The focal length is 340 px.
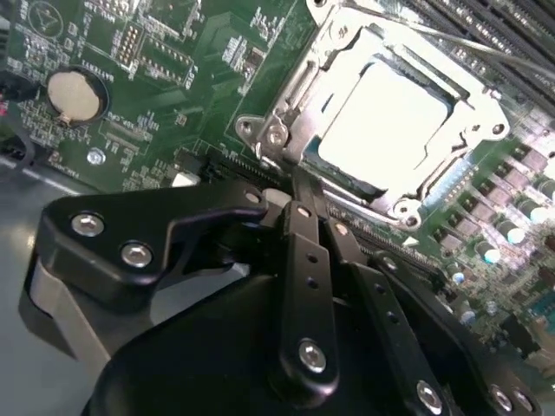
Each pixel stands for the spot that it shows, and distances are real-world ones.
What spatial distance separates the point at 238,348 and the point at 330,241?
0.193 feet

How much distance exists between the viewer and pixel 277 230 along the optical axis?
11.2 centimetres

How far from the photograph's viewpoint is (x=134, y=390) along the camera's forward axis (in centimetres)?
5.1

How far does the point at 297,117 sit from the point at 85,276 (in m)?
0.102

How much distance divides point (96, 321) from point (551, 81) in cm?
18.1

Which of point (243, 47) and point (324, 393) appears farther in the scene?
point (243, 47)

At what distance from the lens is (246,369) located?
0.205ft

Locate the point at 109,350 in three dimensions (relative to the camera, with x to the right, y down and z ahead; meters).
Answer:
(-0.030, 0.026, 0.061)

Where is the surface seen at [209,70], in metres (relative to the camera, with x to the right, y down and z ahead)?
(-0.027, -0.055, 0.139)

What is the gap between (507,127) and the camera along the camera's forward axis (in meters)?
0.149

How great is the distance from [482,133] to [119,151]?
0.161m

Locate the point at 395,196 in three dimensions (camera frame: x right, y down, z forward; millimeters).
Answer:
(55, -5, 160)

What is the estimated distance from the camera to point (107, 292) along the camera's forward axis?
0.216 ft

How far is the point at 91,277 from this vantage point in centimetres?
6.6

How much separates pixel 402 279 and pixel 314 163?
6.6 cm

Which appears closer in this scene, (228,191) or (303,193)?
(228,191)

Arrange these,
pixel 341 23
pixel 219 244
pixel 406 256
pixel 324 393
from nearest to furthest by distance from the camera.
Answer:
pixel 324 393 < pixel 219 244 < pixel 341 23 < pixel 406 256

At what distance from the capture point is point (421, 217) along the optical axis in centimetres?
17.4

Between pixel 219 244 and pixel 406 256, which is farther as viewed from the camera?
pixel 406 256

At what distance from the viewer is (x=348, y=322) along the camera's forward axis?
0.281 ft

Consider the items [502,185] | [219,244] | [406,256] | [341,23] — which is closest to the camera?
[219,244]

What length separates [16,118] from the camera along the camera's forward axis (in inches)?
5.82

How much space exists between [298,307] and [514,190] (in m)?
0.144
